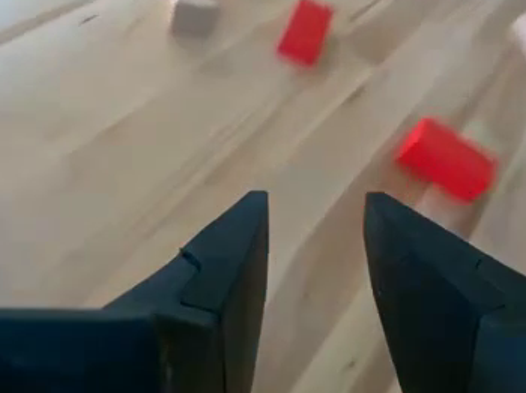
The true width of the red cube seen at 438,155 is 38mm.
At its longest, the red cube seen at 438,155 measures roughly 64mm.
In this image, the depth of the red cube seen at 438,155 is roughly 341mm.
